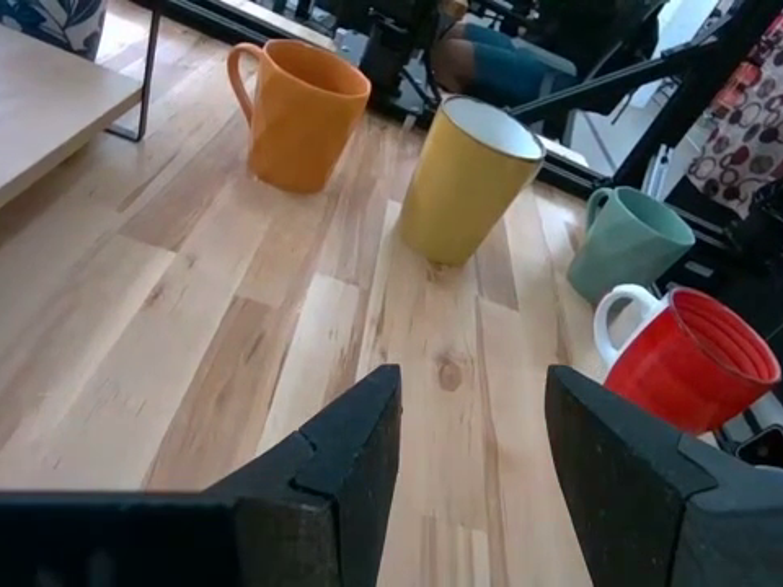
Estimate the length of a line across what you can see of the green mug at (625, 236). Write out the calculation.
Real size ≈ 12.1 cm
Endpoints: (575, 287), (659, 203)
Apparent size = √((659 − 575)² + (287 − 203)²) = 119 px
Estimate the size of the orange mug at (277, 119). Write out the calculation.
Real size ≈ 11.7 cm
Endpoints: (251, 172), (313, 48)
Apparent size = √((313 − 251)² + (172 − 48)²) = 139 px
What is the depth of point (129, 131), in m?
0.415
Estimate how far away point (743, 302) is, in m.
2.763
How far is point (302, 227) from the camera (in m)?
0.424
